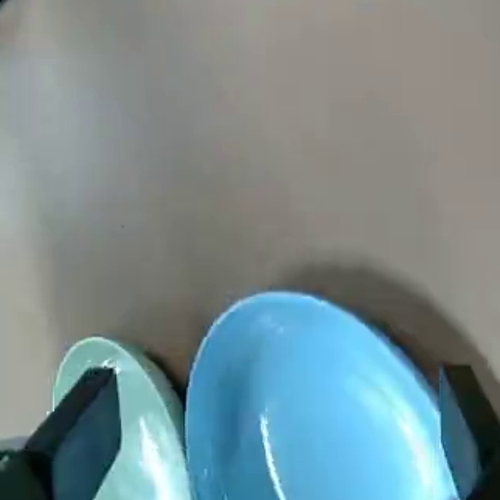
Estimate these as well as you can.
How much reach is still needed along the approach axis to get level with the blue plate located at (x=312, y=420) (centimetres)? 14.7
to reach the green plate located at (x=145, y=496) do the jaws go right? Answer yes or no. No.
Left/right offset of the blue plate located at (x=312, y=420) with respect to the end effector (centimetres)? right 0.6
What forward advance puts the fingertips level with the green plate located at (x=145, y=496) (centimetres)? 22.6
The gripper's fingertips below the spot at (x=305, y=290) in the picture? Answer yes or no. Yes.
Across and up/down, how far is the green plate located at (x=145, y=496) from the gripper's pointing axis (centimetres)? left 10.9, then down 19.7
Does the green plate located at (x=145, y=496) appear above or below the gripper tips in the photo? Below.
